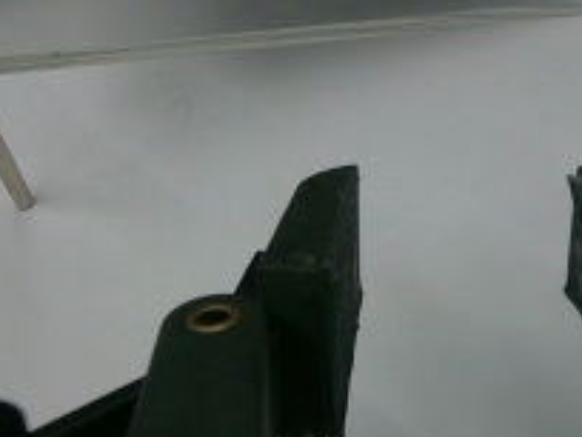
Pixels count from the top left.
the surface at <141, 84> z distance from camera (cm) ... 26.9
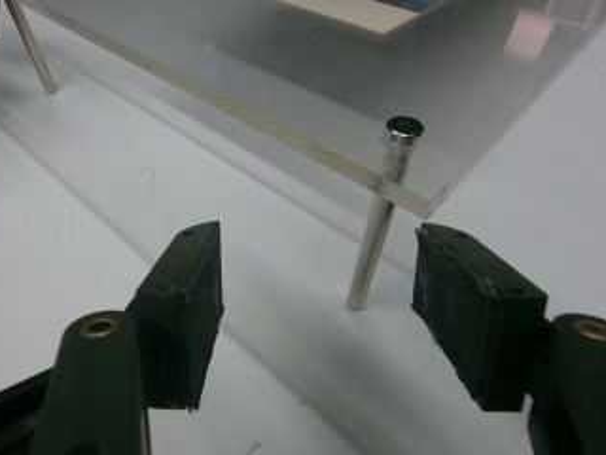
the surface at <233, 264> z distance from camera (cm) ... 15.1
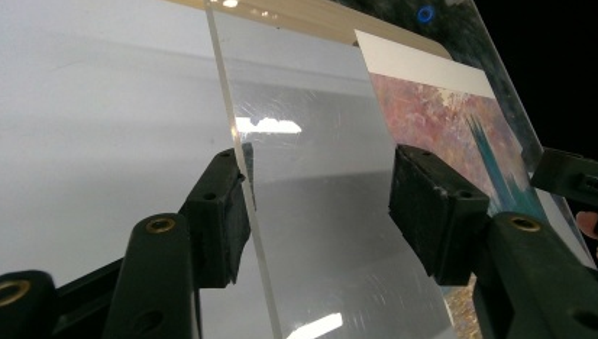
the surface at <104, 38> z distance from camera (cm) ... 17.4
